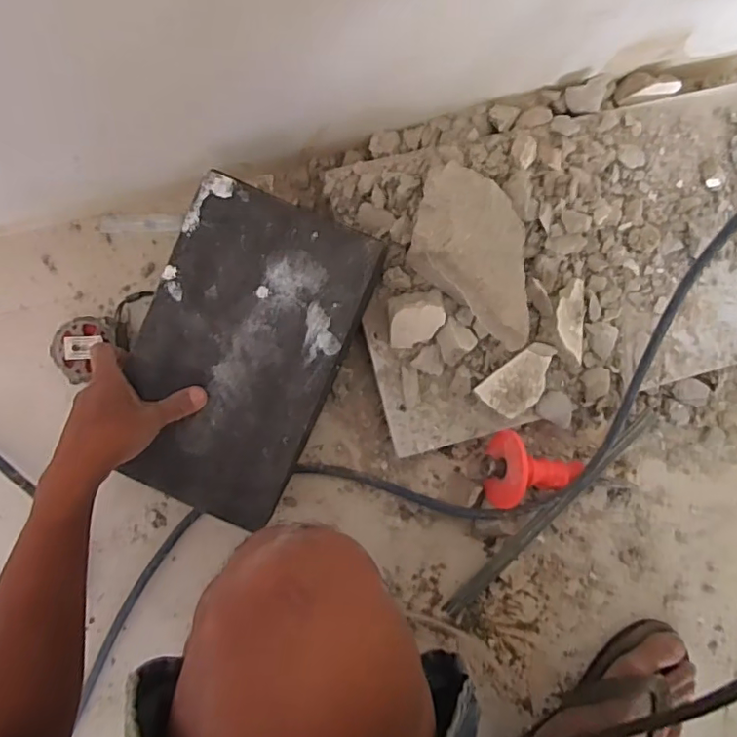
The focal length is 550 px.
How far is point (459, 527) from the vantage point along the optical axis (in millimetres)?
584

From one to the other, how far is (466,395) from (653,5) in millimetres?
387

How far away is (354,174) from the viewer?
538mm

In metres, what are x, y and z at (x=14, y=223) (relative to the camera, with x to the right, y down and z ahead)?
(-0.359, -0.147, 0.555)

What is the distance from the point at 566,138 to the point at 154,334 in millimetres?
453

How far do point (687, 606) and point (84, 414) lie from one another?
25.45 inches

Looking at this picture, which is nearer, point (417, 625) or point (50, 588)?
point (50, 588)

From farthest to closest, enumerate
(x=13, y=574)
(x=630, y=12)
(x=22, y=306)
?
(x=22, y=306) > (x=630, y=12) > (x=13, y=574)

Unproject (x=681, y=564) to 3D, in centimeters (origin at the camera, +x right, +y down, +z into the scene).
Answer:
(34.7, 21.8, 60.6)

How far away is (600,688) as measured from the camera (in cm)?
56.1

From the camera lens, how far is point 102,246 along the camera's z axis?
570 millimetres

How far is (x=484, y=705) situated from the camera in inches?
22.74

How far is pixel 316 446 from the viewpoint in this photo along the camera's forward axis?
58.3 cm

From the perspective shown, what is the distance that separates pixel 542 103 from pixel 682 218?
0.633 feet

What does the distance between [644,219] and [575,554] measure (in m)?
0.365

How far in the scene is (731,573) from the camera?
60.7cm

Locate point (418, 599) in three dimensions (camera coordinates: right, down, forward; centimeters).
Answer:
(5.3, 24.5, 58.1)

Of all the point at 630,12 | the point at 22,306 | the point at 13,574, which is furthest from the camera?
the point at 22,306

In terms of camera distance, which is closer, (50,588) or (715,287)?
(50,588)

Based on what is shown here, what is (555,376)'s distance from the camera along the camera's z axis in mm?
570

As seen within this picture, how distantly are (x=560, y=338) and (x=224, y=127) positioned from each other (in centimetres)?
36.7

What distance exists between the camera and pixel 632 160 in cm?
56.8

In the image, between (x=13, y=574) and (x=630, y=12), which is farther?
(x=630, y=12)
